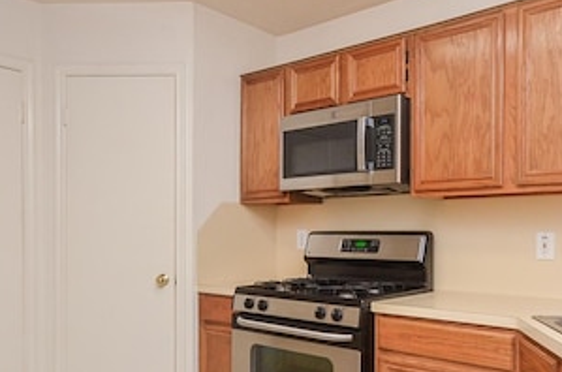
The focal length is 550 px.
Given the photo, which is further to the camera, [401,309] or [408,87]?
[408,87]

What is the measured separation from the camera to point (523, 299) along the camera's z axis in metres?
2.22

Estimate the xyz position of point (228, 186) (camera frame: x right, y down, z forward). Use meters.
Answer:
(-0.29, 0.01, 3.19)

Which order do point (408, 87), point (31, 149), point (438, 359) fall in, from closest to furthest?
point (438, 359) < point (408, 87) < point (31, 149)

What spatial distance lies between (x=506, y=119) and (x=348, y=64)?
860 mm

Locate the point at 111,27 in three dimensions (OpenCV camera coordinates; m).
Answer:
(-0.89, -0.84, 3.08)

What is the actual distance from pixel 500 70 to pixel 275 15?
57.9 inches

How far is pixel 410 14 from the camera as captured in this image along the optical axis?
9.35 ft

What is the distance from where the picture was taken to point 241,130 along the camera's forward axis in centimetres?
325

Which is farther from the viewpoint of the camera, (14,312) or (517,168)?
(14,312)

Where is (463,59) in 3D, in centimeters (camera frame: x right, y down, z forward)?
(78, -53, 228)

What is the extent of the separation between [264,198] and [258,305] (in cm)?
76

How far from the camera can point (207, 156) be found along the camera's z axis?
121 inches

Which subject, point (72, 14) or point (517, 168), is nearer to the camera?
point (517, 168)

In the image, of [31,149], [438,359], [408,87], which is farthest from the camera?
[31,149]

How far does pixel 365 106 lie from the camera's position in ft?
8.40

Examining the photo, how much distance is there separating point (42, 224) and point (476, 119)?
2252mm

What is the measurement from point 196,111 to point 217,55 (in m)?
0.38

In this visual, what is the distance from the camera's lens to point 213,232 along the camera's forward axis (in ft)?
10.1

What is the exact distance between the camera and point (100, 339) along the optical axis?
9.64 ft

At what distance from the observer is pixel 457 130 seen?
90.0 inches

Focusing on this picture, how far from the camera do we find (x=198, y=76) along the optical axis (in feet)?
9.99

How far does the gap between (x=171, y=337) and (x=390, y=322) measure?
1.32 m
